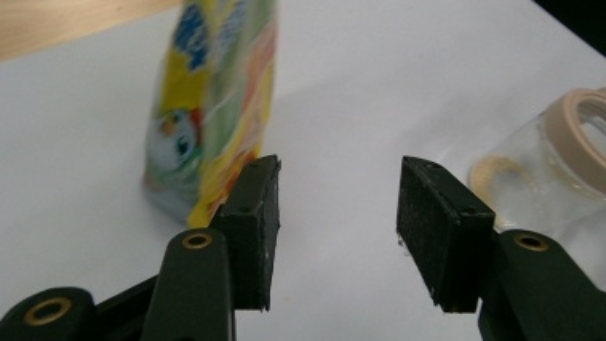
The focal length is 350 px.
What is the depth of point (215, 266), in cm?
6.5
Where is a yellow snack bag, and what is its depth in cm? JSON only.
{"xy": [191, 154], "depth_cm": 17.7}
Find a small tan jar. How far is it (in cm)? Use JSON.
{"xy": [565, 167], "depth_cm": 21.7}
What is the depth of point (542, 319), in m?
0.052
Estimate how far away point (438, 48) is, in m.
0.383
